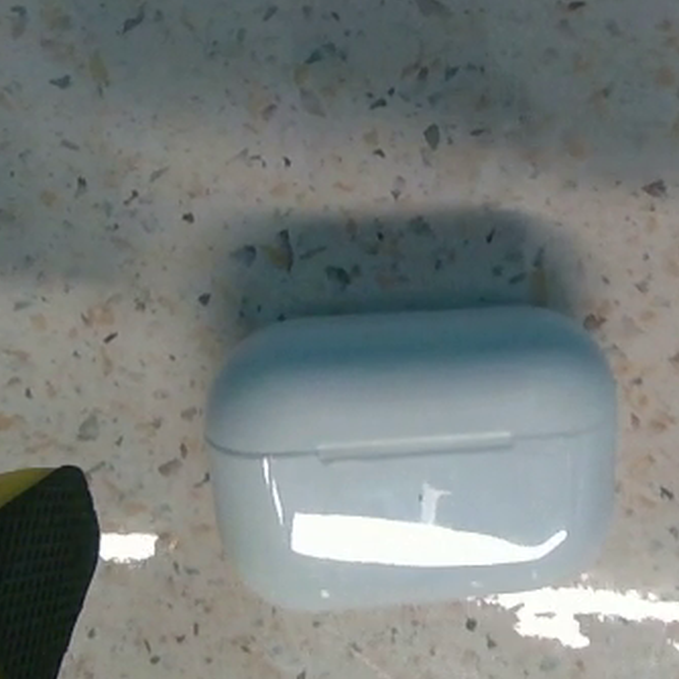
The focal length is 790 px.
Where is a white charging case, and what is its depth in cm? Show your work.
Position in the image: (421, 456)
Edges: (211, 472), (613, 441)
Span in pixels = √((613 - 211)² + (472 - 441)²) = 403 px
Real span ≈ 5.7 cm
Depth = focal length · real span / span in pixels = 790 · 5.7 / 403 = 11.2 cm
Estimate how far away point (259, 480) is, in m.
0.107
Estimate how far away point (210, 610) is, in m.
0.132
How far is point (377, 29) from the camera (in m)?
0.117
